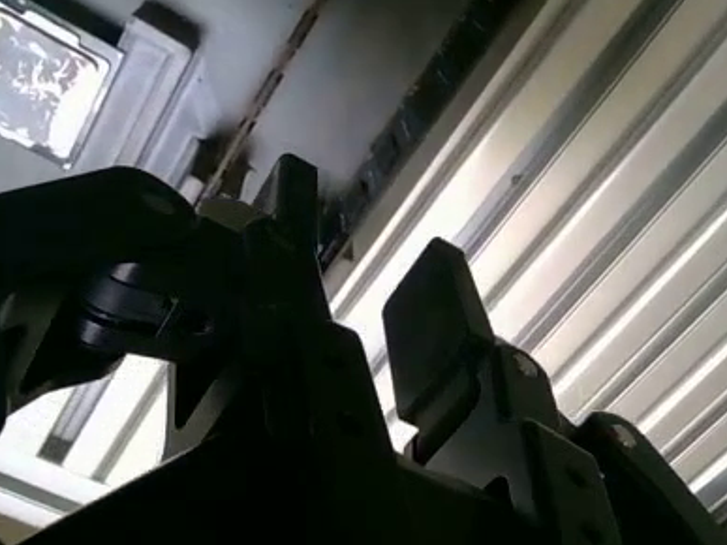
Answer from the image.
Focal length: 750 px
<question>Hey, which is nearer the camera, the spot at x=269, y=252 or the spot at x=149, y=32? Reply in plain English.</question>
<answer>Weighing the spot at x=269, y=252 against the spot at x=149, y=32 for camera distance, the nearer is the spot at x=269, y=252.</answer>
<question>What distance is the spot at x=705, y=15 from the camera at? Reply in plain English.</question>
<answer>From the viewpoint of this photo, the spot at x=705, y=15 is 20.4 centimeters away.</answer>
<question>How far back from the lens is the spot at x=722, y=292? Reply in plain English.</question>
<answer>Relative to the camera, the spot at x=722, y=292 sits at a depth of 25.0 centimeters.</answer>
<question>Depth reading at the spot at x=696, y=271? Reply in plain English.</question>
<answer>From the viewpoint of this photo, the spot at x=696, y=271 is 24.5 centimeters away.</answer>
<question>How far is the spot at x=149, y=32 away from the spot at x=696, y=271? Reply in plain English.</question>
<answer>Taking depth into account, the spot at x=149, y=32 and the spot at x=696, y=271 are 18.4 centimeters apart.</answer>
